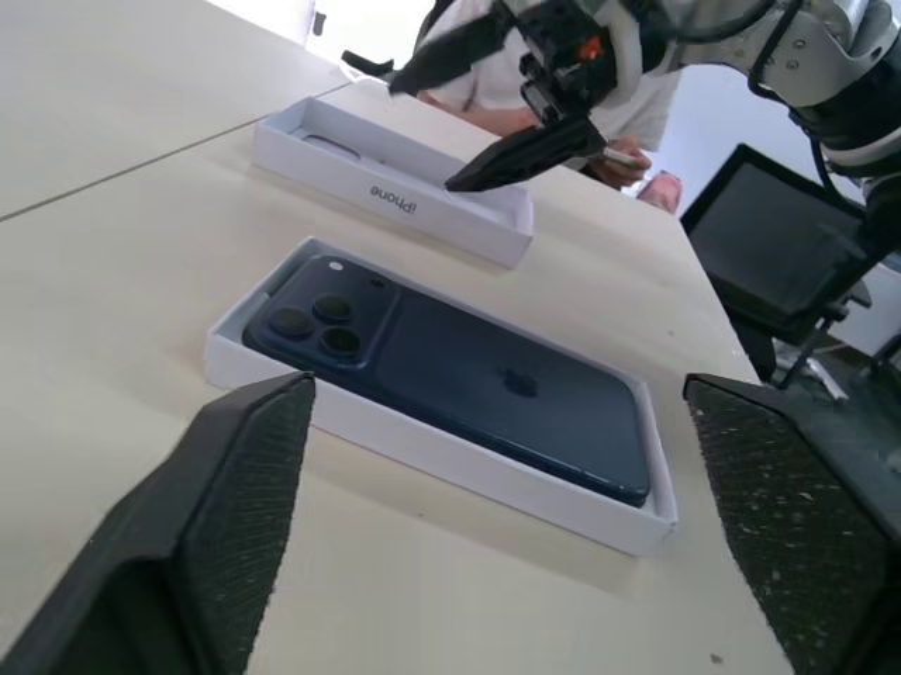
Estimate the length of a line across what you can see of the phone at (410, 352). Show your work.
True size ≈ 16.6 cm
Edge pixels: (274, 293), (645, 454)
Size in the image = √((645 − 274)² + (454 − 293)²) = 404 px
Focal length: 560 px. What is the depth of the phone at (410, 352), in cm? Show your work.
Distance from the camera = focal length × true size / size in the image = 560 × 16.6 / 404 = 23.0 cm
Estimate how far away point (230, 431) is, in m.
0.070
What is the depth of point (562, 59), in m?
0.279
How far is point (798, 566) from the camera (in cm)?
7.0
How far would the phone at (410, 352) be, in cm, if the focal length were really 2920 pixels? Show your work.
Distance from the camera = focal length × true size / size in the image = 2920 × 16.6 / 404 = 120.0 cm
